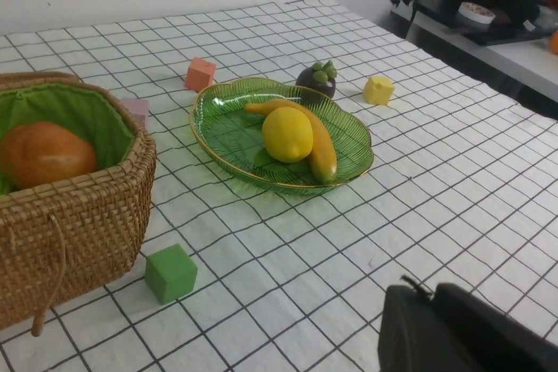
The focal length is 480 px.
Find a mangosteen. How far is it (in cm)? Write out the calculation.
Position in the image: (315, 79)
Edges: (304, 69), (335, 81)
Apparent size = sqrt((335 - 304)**2 + (81 - 69)**2) = 33 px
Real size ~ 5.1 cm
Depth = focal length * real size / apparent size = 480 * 5.1 / 33 = 74.2 cm
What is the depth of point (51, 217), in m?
0.355
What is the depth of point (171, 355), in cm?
42.2
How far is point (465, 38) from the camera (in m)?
1.325
